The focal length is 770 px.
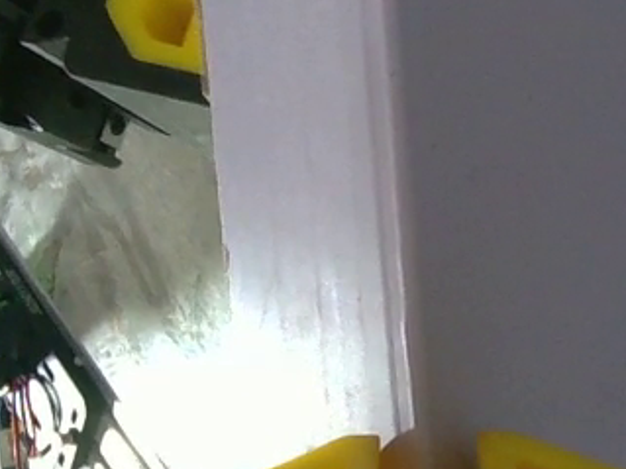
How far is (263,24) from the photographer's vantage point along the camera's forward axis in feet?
0.339

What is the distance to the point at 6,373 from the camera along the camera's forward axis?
1.628 feet

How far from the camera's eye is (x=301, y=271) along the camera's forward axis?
0.343 ft

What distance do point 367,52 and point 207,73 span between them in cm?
3.6

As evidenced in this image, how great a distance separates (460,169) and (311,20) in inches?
1.04

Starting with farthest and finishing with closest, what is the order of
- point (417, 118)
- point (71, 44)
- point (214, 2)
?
point (71, 44) > point (214, 2) > point (417, 118)

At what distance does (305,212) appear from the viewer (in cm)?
10.2

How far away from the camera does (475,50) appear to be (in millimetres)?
97

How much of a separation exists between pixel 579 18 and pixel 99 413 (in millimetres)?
400

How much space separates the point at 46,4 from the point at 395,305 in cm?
10.4

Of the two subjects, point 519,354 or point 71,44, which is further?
point 71,44

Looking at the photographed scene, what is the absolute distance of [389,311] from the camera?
91mm

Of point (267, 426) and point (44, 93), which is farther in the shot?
point (44, 93)

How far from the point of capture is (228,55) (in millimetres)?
112

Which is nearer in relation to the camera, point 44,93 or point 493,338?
point 493,338

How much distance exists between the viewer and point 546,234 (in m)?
0.108

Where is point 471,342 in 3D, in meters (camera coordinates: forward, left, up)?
(0.095, -0.020, -0.013)

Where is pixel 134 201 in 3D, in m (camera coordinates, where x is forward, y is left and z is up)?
(0.405, 0.089, 0.018)

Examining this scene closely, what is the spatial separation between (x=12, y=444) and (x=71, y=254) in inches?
5.63

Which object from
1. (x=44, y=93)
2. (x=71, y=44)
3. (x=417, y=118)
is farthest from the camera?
(x=44, y=93)

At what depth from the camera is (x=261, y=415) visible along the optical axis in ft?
0.382

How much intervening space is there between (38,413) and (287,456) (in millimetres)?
429

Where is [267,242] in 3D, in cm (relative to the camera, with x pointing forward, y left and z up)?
(11.0, 0.6, -0.1)
